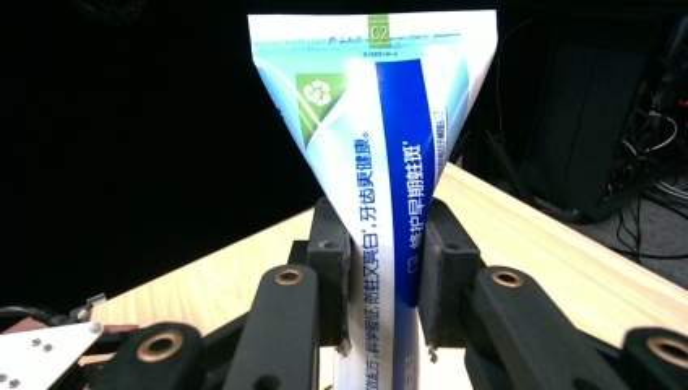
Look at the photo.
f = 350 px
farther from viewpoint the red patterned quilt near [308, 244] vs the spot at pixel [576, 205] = Not in frame
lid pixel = Can't see any lid
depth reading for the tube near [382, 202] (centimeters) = 8.1
